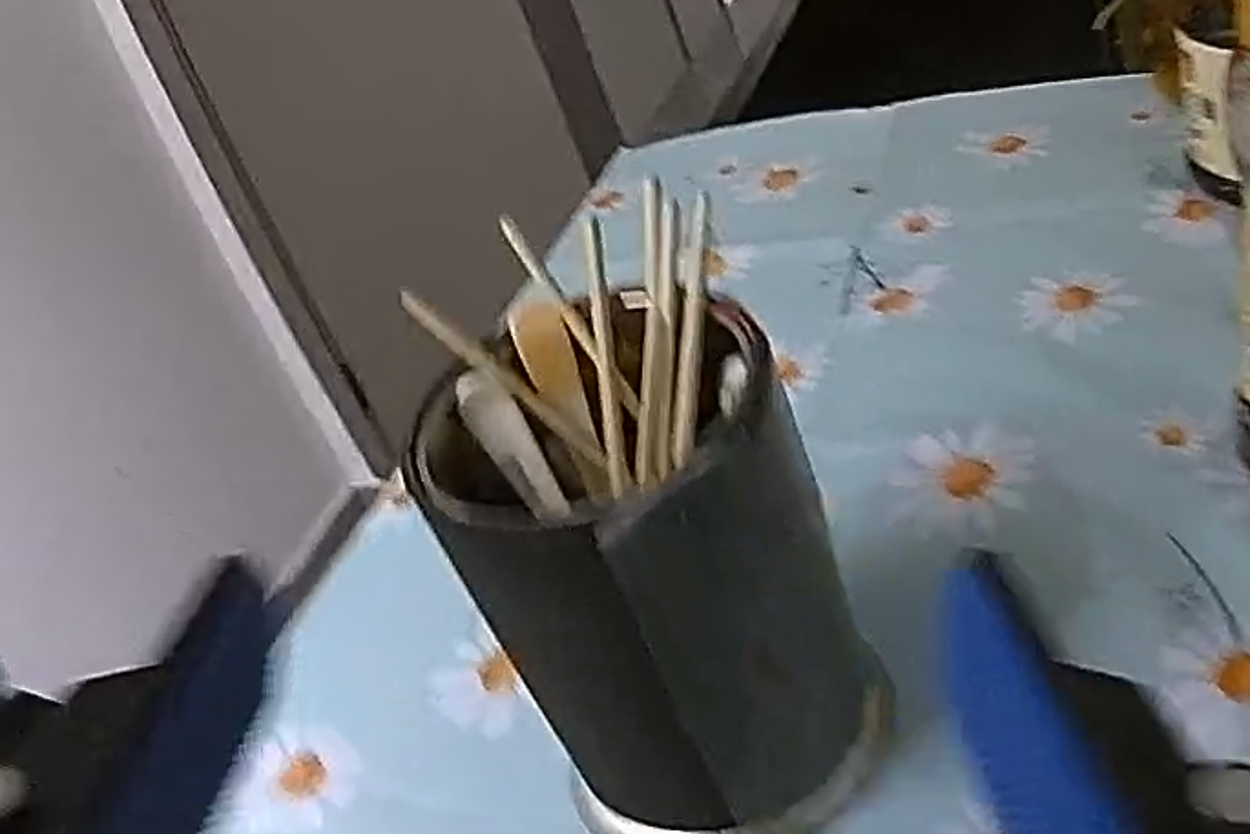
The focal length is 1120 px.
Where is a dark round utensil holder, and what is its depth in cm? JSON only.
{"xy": [677, 625], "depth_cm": 28.3}
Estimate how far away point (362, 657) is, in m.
0.48
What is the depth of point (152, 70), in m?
1.68
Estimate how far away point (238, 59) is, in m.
1.64
